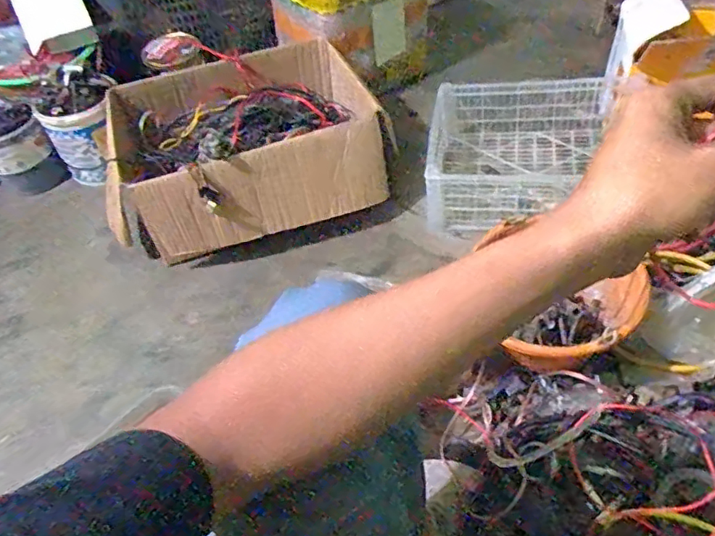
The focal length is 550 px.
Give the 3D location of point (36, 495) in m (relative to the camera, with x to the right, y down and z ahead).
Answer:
(-0.155, 0.110, 0.267)

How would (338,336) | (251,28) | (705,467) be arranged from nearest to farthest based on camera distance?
(338,336) < (705,467) < (251,28)

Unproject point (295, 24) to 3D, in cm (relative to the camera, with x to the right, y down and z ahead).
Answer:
(-13.6, -53.2, 121.1)

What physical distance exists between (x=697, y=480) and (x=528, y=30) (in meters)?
1.39

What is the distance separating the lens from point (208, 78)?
1.09 m

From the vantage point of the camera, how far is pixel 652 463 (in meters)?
0.75

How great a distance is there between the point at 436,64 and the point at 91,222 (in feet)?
3.16

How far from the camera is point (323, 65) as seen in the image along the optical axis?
1173 mm

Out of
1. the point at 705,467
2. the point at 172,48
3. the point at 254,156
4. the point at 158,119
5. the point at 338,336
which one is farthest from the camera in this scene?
the point at 172,48

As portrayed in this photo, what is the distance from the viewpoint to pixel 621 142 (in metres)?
0.29

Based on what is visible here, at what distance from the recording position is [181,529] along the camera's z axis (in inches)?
12.12

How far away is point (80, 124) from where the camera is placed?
112.8 cm

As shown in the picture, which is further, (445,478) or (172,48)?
(172,48)

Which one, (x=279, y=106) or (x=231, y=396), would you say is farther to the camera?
(x=279, y=106)

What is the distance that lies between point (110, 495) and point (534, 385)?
67.5 cm

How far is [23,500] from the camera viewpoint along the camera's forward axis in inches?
10.38

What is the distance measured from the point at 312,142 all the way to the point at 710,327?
72.4 cm

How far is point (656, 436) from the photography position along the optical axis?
0.77 metres

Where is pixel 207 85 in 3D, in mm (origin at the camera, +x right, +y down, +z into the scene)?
(-300, -365, 1103)

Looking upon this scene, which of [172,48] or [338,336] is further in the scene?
[172,48]

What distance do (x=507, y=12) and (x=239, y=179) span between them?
1.14 meters

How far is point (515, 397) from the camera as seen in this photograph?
0.83 m

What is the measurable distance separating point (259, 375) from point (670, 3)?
112.0 centimetres
